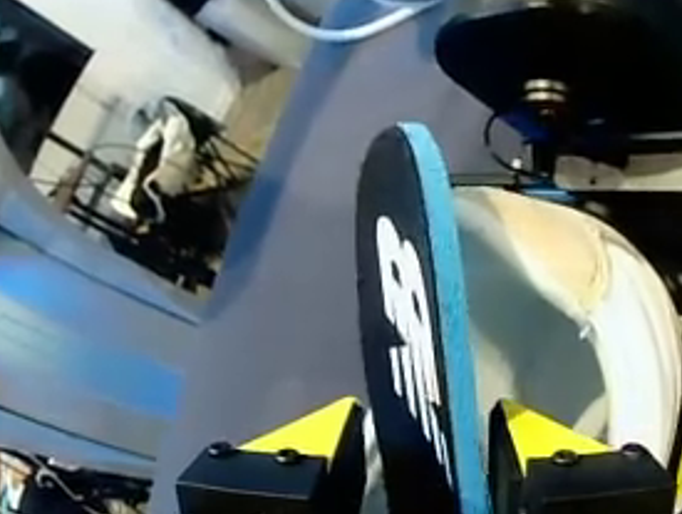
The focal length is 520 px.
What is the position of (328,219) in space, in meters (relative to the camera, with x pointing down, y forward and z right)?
(-0.026, 0.372, -0.009)

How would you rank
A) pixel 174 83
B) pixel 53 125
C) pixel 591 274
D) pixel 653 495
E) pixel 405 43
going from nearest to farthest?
pixel 653 495, pixel 591 274, pixel 405 43, pixel 53 125, pixel 174 83

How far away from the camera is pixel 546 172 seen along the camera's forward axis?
16.8cm

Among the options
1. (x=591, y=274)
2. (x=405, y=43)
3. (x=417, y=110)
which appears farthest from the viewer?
(x=405, y=43)

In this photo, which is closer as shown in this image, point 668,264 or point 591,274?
point 591,274

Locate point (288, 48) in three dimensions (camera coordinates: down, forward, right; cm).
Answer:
(-72.7, 173.9, -20.2)

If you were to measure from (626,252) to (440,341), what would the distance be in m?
0.063

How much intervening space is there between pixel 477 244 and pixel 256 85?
3.140 meters

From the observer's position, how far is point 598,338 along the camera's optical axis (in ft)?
0.338

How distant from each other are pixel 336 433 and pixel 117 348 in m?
0.666

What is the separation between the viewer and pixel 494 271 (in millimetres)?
111

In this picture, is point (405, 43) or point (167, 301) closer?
point (405, 43)

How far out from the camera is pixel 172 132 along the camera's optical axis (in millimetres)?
1955

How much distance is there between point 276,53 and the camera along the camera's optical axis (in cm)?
175.0

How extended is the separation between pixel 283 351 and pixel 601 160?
253 mm

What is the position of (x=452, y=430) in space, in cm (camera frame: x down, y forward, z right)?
(3.1, 8.7, 1.9)

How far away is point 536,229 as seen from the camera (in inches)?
4.21

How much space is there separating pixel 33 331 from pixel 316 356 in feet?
1.569

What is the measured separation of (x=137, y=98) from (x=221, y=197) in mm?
958

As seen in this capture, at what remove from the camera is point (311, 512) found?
79mm

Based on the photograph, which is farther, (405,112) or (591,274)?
(405,112)

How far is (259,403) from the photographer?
1.133 feet

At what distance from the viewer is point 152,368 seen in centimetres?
71.3
